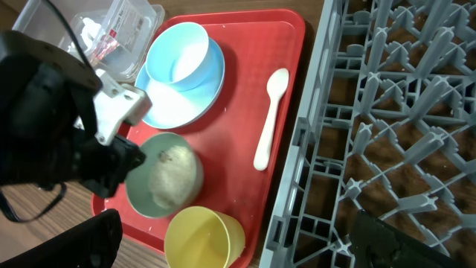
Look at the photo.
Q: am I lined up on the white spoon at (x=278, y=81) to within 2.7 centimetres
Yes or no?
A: no
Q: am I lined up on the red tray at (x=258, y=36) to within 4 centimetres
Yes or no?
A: no
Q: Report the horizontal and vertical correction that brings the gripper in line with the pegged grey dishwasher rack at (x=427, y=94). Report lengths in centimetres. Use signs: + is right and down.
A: 17.9, -1.1
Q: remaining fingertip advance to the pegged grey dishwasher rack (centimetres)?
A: 14.9
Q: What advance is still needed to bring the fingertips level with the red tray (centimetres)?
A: 36.2
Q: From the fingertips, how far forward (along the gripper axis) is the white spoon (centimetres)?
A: 28.3
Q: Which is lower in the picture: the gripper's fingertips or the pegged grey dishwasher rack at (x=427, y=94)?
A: the gripper's fingertips
